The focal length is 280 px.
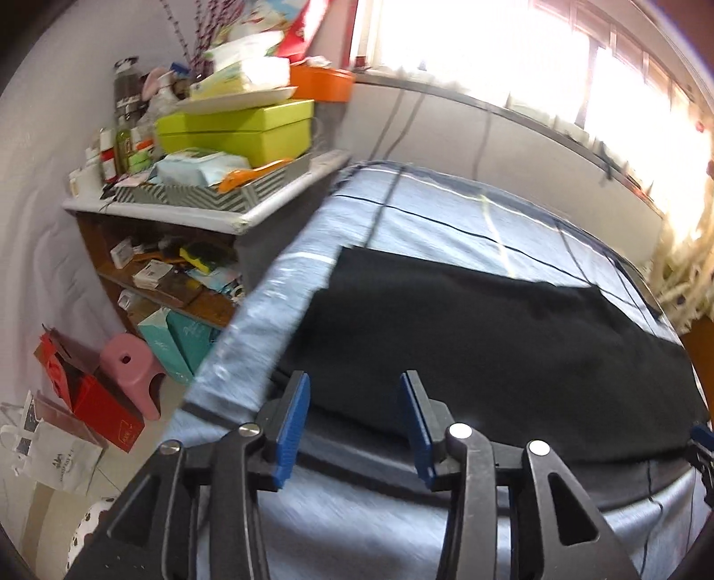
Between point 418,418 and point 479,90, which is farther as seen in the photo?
point 479,90

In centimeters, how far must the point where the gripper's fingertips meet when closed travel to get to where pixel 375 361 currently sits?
2.8

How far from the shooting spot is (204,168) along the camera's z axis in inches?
11.19

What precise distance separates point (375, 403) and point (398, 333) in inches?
2.07

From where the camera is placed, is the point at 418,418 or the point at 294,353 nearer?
the point at 418,418

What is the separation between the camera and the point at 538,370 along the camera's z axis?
168 millimetres

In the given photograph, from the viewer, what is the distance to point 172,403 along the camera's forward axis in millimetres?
741

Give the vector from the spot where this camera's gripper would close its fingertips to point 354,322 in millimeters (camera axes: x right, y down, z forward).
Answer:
(1, -25, 39)

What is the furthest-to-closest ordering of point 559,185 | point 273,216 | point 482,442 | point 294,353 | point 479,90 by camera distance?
point 559,185 > point 479,90 > point 273,216 > point 294,353 > point 482,442

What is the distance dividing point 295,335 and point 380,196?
0.894 ft

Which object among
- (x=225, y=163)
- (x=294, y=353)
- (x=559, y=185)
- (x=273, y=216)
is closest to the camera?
(x=294, y=353)

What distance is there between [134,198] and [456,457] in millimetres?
527

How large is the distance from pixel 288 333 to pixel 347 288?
49mm

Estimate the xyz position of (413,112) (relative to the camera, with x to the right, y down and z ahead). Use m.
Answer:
(0.151, -0.482, 0.546)

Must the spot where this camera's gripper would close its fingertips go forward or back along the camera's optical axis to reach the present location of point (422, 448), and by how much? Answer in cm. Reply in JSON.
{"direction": "back", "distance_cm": 5.5}

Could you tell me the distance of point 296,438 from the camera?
0.289 feet

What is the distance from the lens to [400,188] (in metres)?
0.396

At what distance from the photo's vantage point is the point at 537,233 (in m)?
0.373

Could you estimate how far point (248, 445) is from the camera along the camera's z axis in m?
0.070

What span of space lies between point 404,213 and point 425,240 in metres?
0.068

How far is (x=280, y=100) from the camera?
1.041 feet

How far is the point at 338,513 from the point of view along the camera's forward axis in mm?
97

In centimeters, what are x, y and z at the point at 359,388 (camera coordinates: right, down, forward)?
(0.4, 4.3, 14.1)

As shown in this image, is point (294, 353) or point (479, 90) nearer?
point (294, 353)

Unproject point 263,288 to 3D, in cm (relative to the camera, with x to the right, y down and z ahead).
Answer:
(-6.6, -1.4, 20.0)

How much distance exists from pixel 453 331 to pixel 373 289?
6.5cm

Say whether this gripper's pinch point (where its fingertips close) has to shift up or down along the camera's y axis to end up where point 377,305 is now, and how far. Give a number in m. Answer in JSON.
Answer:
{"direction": "up", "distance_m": 0.036}
